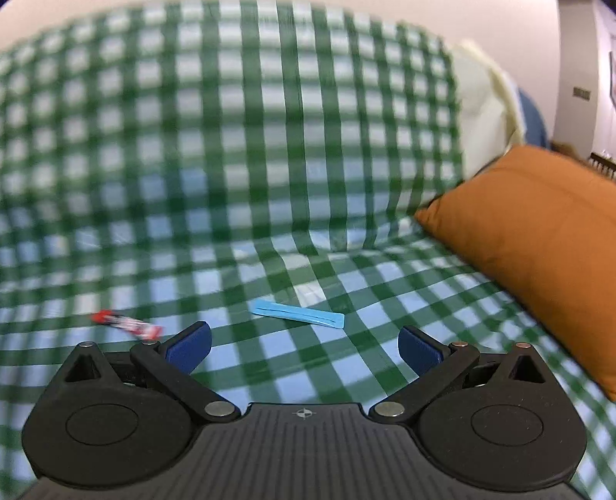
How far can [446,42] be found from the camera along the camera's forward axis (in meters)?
0.444

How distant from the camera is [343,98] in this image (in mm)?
393

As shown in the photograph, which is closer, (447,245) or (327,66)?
(327,66)

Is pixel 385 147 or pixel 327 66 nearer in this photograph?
pixel 327 66

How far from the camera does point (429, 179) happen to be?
1.573 ft

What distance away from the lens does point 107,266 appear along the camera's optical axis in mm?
333

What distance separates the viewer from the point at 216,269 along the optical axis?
356 mm

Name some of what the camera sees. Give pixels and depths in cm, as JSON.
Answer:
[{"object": "blue snack stick", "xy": [297, 314], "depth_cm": 30.9}, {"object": "orange cushion", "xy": [539, 238], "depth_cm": 31.5}]

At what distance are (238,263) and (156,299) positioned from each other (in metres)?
0.117

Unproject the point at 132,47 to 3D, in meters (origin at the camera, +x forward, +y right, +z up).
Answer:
(0.268, -0.244, 0.297)

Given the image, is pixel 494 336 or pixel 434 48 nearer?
pixel 494 336

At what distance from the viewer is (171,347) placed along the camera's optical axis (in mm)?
93

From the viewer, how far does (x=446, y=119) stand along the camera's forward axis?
472mm

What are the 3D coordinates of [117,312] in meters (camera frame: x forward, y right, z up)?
(0.283, -0.221, -0.065)

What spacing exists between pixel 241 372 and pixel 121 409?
0.208 metres

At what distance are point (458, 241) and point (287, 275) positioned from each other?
0.286 meters

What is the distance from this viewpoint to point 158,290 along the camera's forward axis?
31.9cm

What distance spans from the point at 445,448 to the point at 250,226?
0.385 meters
